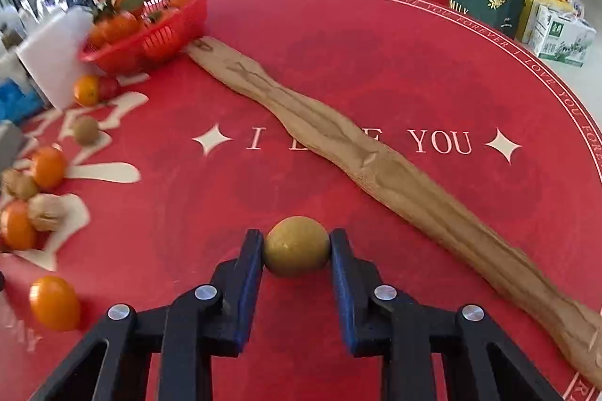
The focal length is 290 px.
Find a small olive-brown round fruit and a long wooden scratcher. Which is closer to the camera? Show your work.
Small olive-brown round fruit: at (297, 246), depth ≈ 10.3 cm
Long wooden scratcher: at (369, 166), depth ≈ 14.5 cm
Compare the depths: 10.3 < 14.5
Closer to the camera: small olive-brown round fruit
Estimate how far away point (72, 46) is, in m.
0.230
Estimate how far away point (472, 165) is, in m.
0.144
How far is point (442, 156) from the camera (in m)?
0.152
